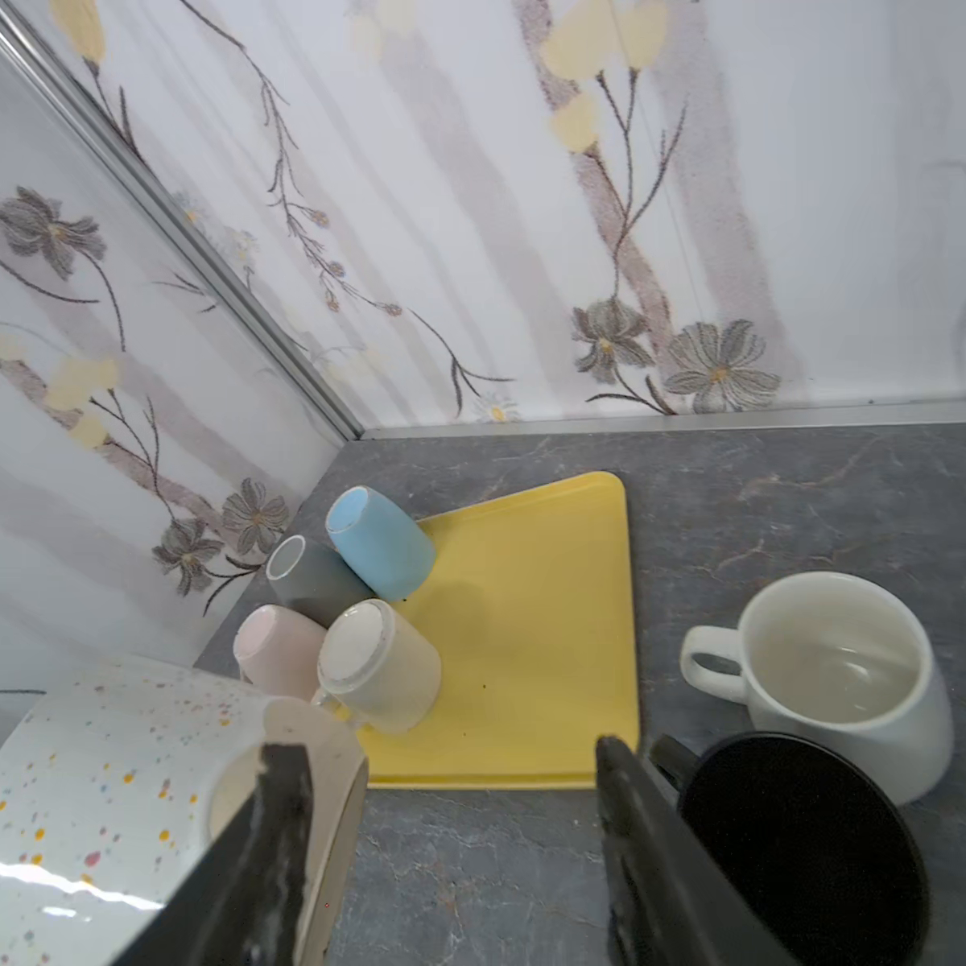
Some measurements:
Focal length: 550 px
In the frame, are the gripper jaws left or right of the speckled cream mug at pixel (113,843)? right
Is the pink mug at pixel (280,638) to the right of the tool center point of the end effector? no
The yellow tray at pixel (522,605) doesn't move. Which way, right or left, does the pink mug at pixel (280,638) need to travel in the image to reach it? right
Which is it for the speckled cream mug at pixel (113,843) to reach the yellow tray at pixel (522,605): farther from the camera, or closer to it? farther
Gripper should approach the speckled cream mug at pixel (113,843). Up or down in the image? down
